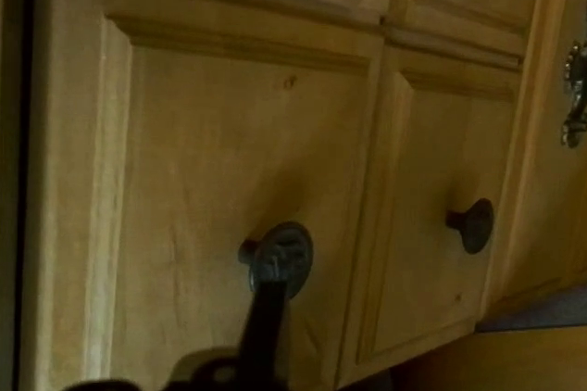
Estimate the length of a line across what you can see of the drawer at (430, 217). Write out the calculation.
True size ≈ 16.8 cm
Opposite edges: (411, 356), (452, 60)
Size in pixels = √((452 - 411)² + (356 - 60)²) = 299 px
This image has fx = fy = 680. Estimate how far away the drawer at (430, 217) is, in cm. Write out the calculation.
Depth = focal length × true size / size in pixels = 680 × 16.8 / 299 = 38.2 cm
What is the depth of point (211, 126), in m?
0.227
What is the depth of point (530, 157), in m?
0.455
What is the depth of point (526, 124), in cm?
43.9
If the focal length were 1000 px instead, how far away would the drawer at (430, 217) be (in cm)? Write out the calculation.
Depth = focal length × true size / size in pixels = 1000 × 16.8 / 299 = 56.2 cm
